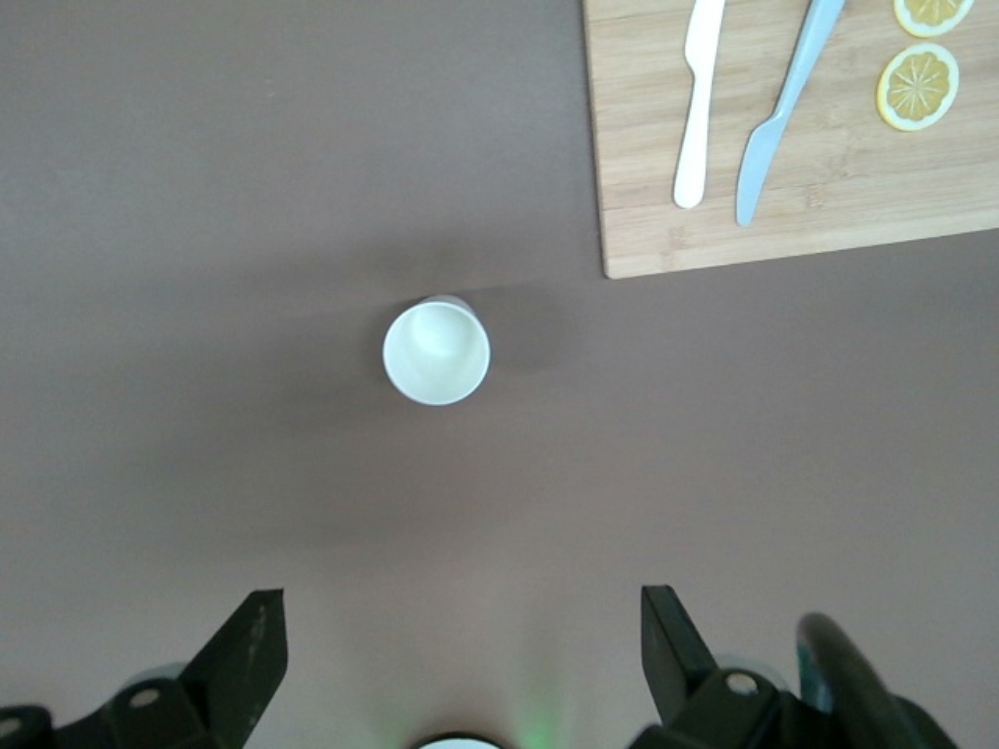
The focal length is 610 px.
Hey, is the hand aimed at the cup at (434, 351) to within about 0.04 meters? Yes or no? no
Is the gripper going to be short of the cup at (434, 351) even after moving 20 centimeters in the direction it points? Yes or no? yes
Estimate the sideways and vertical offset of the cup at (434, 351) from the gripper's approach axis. 0.042 meters left and 0.041 meters up
